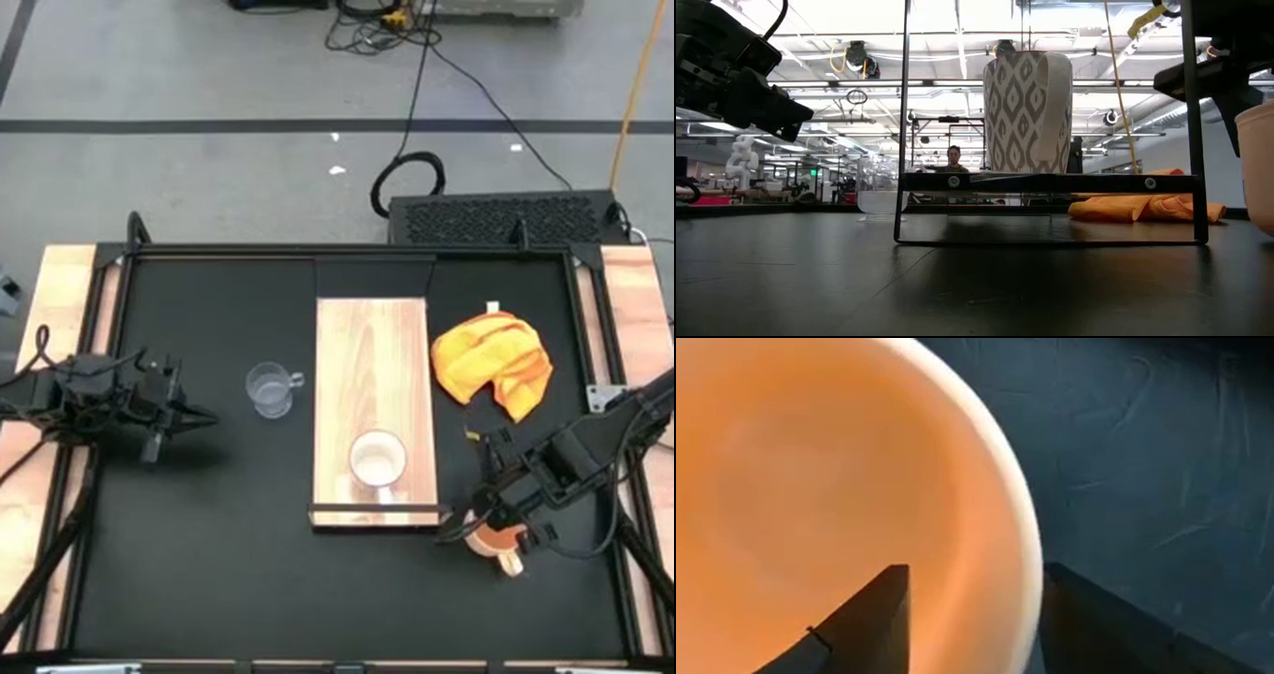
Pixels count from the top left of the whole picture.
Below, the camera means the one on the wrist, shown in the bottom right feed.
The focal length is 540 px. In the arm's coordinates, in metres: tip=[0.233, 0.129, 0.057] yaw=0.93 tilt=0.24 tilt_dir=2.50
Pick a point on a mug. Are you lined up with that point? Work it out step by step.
Mug: pixel (743, 507)
Going straight down, the gripper lands at: (971, 584)
Gap right in the image ≈ -0.055 m
Gap up in the image ≈ 0.012 m
Image right, in the arm's axes = (cos(yaw), sin(yaw)) = (cos(0.93), sin(0.93)) = (0.598, 0.802)
Image up, in the arm's axes = (-sin(yaw), cos(yaw)) = (-0.802, 0.598)
Move = gap right · image right + gap up · image up = -0.055 · (0.598, 0.802) + 0.012 · (-0.802, 0.598) = (-0.043, -0.037) m
Target = tip + move = (0.233, 0.129) + (-0.043, -0.037) = (0.190, 0.092) m
Distance to move = √((-0.043)² + (-0.037)²) = 0.057 m
Lined up (within 0.02 m)? 0.057 ≥ 0.02, so no
